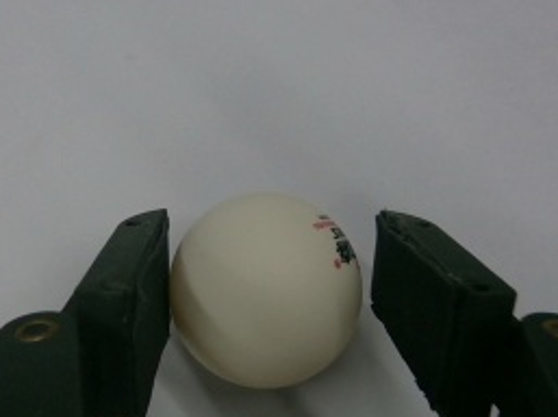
will need to grip the ping-pong ball, how wide is it
It measures about 0.034 m.

distance camera the ping-pong ball
0.079 m or so.

